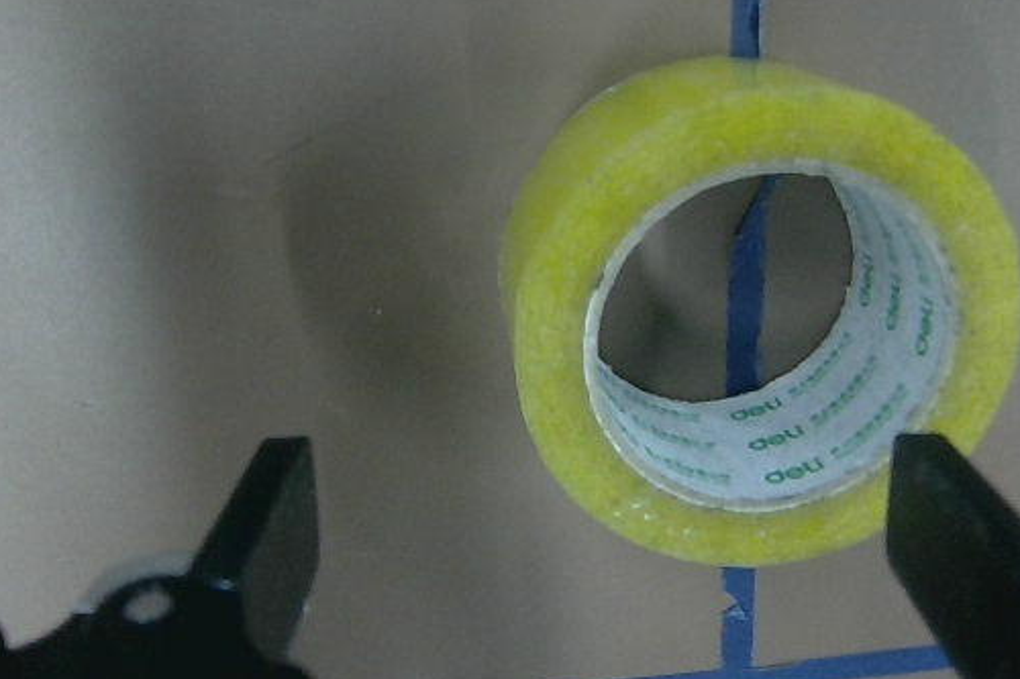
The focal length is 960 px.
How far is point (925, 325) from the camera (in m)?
0.218
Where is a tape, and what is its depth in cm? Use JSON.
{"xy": [770, 476], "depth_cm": 22.8}
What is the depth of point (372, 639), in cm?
27.6
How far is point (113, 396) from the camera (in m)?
0.246
